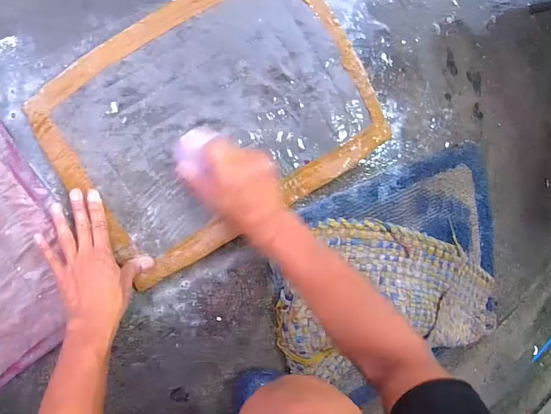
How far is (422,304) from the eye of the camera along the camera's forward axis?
0.632m

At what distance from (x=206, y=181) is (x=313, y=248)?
0.494 feet

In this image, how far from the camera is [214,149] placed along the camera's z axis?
451 millimetres

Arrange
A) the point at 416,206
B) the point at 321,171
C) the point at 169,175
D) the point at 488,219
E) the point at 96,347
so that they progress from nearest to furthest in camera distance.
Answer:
the point at 96,347 < the point at 169,175 < the point at 321,171 < the point at 416,206 < the point at 488,219

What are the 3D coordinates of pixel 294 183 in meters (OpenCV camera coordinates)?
(0.028, -0.034, 0.549)

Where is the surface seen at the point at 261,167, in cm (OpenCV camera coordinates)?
(-1.6, -4.8, 46.0)

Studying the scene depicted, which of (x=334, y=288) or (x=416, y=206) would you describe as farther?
(x=416, y=206)

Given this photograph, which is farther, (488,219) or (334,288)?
(488,219)

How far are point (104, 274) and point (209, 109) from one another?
0.255 meters

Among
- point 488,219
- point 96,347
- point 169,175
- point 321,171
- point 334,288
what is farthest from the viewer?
point 488,219

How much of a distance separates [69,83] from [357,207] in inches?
17.99

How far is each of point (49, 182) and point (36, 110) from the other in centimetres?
10.2

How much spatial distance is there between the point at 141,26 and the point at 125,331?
44.2 centimetres

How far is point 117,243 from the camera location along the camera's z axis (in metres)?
0.473

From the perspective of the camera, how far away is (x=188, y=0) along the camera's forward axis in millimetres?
474

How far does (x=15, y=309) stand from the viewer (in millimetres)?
435

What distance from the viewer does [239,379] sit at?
57.7 centimetres

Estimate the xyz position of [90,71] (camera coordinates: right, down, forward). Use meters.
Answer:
(-0.233, -0.189, 0.436)

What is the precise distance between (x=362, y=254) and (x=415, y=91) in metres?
0.298

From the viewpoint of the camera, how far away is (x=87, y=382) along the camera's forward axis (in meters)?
0.307

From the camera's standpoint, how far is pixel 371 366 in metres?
0.363

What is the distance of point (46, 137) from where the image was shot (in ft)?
1.400
